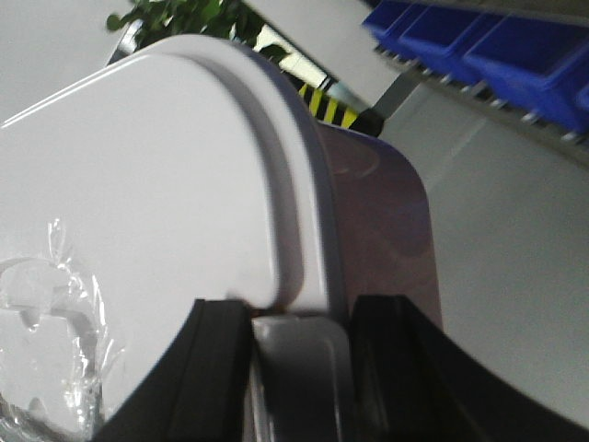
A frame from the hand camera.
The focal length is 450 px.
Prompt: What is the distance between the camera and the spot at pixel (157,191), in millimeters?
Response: 145 mm.

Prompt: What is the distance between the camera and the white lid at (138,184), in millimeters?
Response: 153 mm.

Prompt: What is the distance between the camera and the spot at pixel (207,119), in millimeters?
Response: 132 mm.

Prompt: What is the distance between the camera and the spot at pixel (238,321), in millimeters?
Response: 100 mm.

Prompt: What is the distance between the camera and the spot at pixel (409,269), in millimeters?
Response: 171 mm.

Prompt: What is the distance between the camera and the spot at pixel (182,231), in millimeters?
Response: 137 mm.

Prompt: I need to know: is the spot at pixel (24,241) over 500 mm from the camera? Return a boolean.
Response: False

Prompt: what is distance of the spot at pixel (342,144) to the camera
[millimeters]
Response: 162 mm.

